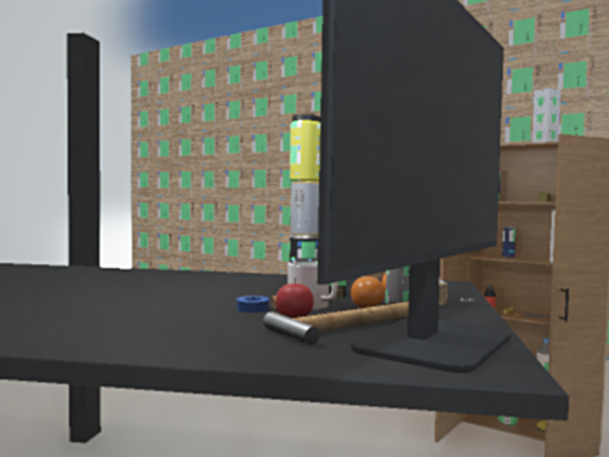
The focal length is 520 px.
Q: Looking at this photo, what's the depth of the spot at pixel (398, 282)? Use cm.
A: 98.8 cm.
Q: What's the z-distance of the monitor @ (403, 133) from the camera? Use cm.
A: 60.9 cm.
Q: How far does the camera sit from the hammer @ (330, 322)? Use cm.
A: 79.6 cm.
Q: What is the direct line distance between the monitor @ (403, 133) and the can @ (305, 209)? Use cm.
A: 56.9 cm.
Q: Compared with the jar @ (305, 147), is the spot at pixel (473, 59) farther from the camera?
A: No.
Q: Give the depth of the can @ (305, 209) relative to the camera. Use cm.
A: 116.2 cm.
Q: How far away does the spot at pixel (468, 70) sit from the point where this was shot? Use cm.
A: 78.9 cm.
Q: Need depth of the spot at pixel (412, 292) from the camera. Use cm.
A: 72.4 cm.
